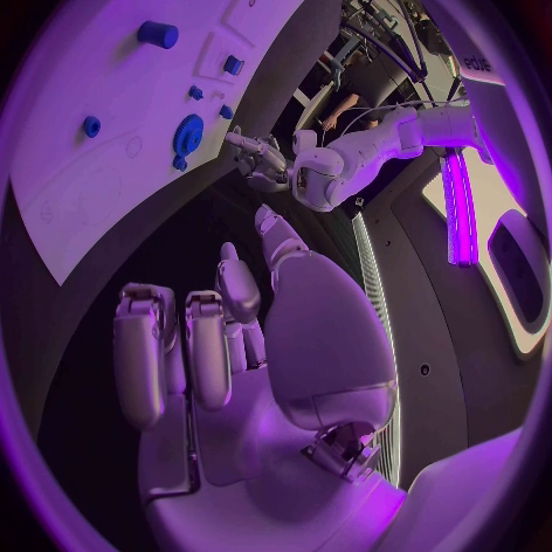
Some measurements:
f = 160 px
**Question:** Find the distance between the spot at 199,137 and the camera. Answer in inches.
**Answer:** ~8.0 in.

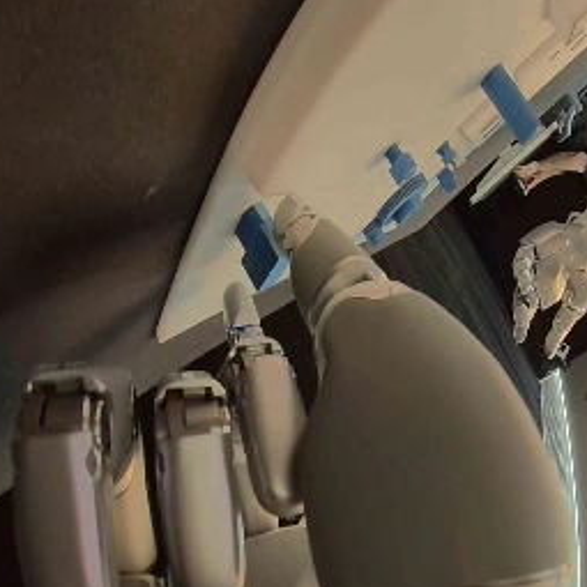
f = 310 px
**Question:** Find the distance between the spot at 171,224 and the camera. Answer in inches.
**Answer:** ~4.7 in.

